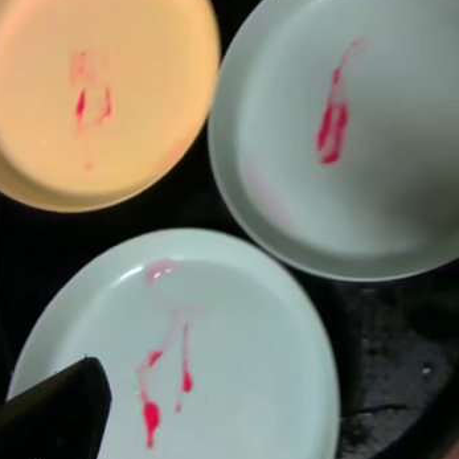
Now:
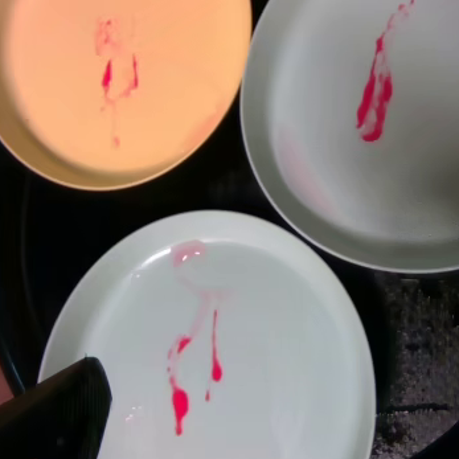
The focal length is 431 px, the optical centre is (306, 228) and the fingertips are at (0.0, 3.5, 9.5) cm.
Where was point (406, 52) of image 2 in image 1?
[361, 83]
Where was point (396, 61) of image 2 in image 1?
[351, 91]
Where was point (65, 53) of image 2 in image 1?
[40, 82]
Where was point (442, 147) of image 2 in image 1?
[394, 167]
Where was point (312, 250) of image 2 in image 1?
[278, 265]
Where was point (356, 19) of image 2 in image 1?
[313, 55]
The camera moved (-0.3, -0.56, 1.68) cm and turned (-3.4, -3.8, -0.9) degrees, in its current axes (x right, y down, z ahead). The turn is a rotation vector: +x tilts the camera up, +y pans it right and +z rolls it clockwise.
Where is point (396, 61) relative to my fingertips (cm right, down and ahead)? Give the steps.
Same point in image 1: (351, 91)
Lens distortion: small
Without the rotation = (351, 91) rotated by (3.4, 3.8, 0.9) degrees = (384, 62)
Shift in x = 384 - 396 = -12 px
Pixels from centre = 384 - 306 = 78 px
Depth = (focal length * move right - pixels from centre * move ahead) / shift = (431 * (-0.3) - 78 * 1.68) / (-12) = (-129.3 - 131.04) / (-12) = -260.34 / (-12) = 21.7 cm
Right of the camera = (x - centre x) * depth / focal length = (396 - 306) * 21.7 / 431 = 4.5 cm
Down from the camera = (y - centre y) * depth / focal length = (61 - 228) * 21.7 / 431 = -8.4 cm
Offset = (right, down, depth) - fingertips = (4.5, -8.4, 21.7) - (0.0, 3.5, 9.5) = (4.5, -11.9, 12.2) cm
Between the fingers? no
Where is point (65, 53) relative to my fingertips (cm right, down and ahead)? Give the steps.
Same point in image 1: (40, 82)
Lens distortion: small
Without the rotation = (40, 82) rotated by (3.4, 3.8, 0.9) degrees = (75, 55)
Shift in x = 75 - 65 = 10 px
Pixels from centre = 75 - 306 = -231 px
Depth = (focal length * move right - pixels from centre * move ahead) / shift = (431 * (-0.3) - (-231) * 1.68) / 10 = (-129.3 - (-388.08)) / 10 = 258.78 / 10 = 25.9 cm
Right of the camera ~ -14.7 cm
Down from the camera ~ -10.6 cm
Offset = (right, down, depth) - fingertips = (-14.7, -10.6, 25.9) - (0.0, 3.5, 9.5) = (-14.7, -14.1, 16.4) cm
Between the fingers? no
